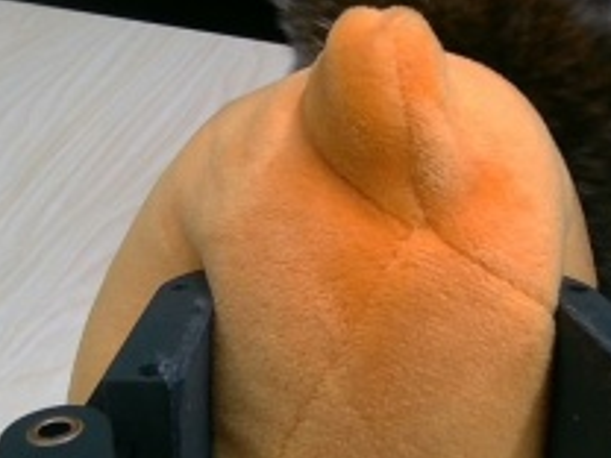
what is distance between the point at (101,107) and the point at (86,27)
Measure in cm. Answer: Approximately 12.8 cm
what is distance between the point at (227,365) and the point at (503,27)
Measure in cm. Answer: Approximately 8.7 cm
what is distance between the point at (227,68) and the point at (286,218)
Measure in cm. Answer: Approximately 37.6 cm
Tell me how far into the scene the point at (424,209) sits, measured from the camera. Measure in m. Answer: Approximately 0.081 m
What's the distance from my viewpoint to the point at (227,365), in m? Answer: Approximately 0.085 m
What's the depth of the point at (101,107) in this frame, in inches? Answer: Approximately 15.3 in
